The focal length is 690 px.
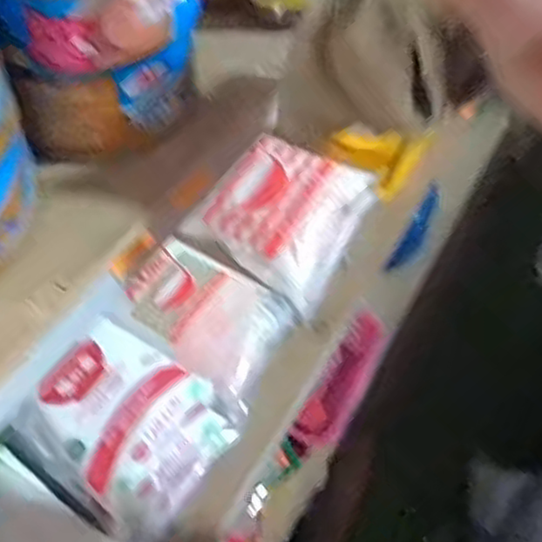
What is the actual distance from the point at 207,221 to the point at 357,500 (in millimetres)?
795

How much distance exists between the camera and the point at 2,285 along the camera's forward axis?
0.711 ft

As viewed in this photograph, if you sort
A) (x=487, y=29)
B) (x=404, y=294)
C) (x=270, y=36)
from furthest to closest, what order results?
(x=404, y=294)
(x=270, y=36)
(x=487, y=29)

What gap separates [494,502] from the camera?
125.2 cm

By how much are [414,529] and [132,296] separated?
0.832 meters

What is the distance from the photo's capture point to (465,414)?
1.275m

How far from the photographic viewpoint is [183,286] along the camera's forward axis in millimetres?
671

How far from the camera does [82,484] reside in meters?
0.533

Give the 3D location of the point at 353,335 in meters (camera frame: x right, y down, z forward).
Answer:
(0.127, 0.095, 1.125)

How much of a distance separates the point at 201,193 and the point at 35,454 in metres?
0.357

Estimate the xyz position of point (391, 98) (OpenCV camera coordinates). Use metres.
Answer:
(0.038, -0.055, 0.212)

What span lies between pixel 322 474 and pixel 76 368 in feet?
1.796

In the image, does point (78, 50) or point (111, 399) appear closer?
point (78, 50)

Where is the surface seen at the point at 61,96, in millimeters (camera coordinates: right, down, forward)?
(-73, -60, 227)

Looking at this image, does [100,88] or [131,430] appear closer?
[100,88]

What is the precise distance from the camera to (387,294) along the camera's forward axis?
125.4 centimetres

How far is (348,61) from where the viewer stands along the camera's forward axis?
21.8 cm

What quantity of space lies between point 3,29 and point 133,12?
0.042m

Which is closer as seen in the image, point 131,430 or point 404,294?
point 131,430

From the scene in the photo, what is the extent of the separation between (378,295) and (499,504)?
0.387 meters

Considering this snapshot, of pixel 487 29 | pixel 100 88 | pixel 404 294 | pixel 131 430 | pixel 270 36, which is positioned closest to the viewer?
pixel 487 29

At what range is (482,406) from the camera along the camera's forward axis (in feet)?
4.136

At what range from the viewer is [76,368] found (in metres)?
0.567
